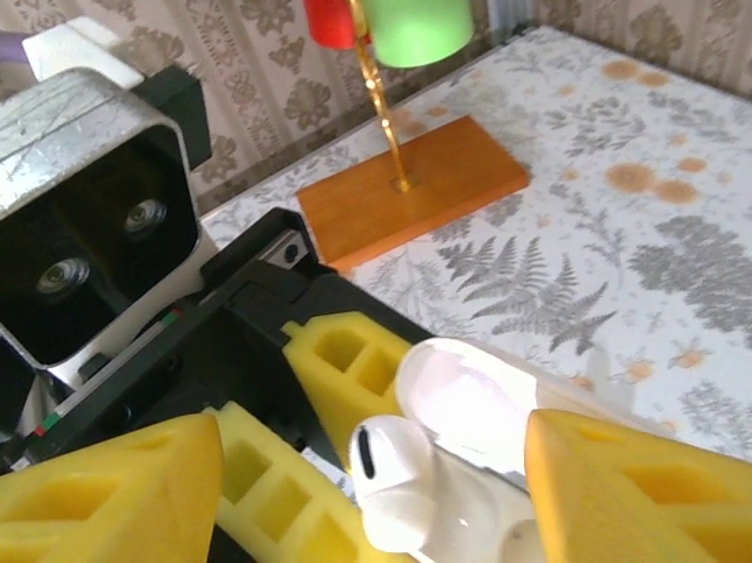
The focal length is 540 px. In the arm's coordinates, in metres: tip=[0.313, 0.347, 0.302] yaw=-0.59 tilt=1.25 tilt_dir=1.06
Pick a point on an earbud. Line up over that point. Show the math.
Earbud: at (404, 473)
Going straight down, the gripper lands at: (383, 456)
Offset right in the image ≈ 0.004 m
Offset up in the image ≈ -0.004 m
Image right, in the arm's axes = (cos(yaw), sin(yaw)) = (cos(-0.59), sin(-0.59)) = (0.831, -0.556)
Image up, in the arm's axes = (-sin(yaw), cos(yaw)) = (0.556, 0.831)
Move = offset right × image right + offset up × image up = 0.004 × (0.831, -0.556) + (-0.004) × (0.556, 0.831) = (0.001, -0.006) m
Goal = tip + move = (0.313, 0.347) + (0.001, -0.006) = (0.314, 0.341) m
Distance to move = √(0.001² + (-0.006)²) = 0.006 m
Lined up already (within 0.02 m)? 0.006 < 0.02, so yes
